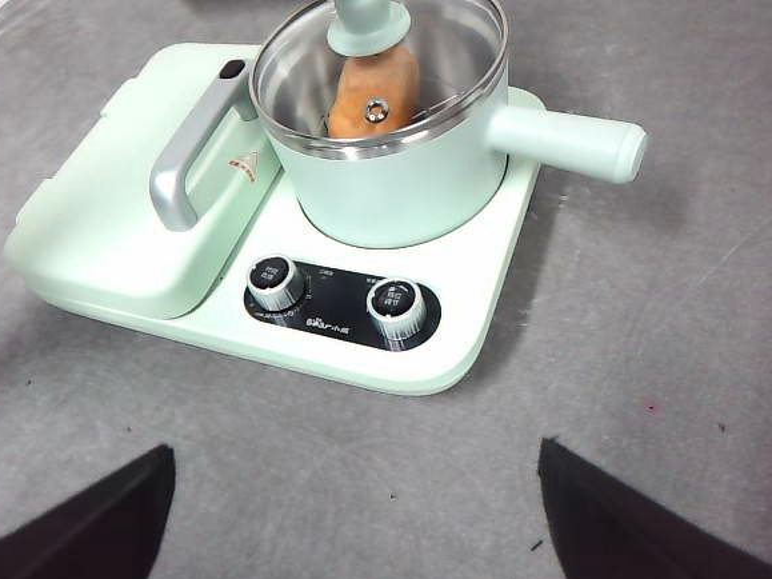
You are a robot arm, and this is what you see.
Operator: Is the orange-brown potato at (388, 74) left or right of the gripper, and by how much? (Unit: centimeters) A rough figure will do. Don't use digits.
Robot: Right: two centimetres
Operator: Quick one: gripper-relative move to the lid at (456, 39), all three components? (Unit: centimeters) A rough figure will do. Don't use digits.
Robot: Right: six centimetres; up: ten centimetres; forward: thirty-one centimetres
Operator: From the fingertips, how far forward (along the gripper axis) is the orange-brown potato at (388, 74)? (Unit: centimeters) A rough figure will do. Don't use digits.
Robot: Twenty-nine centimetres
